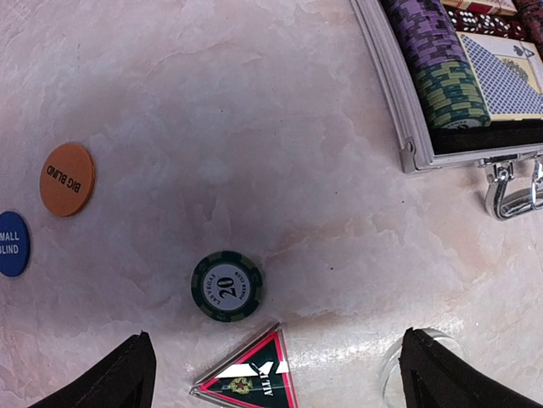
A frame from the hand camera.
estimated depth of the spot at pixel (62, 241) ... 6.4 inches
line length the spot at pixel (57, 266) to the spot at pixel (69, 320) ... 1.5 inches
3D distance between the spot at pixel (87, 314) and the spot at pixel (321, 211) ... 6.3 inches
distance from camera to the spot at pixel (148, 239) ... 6.4 inches
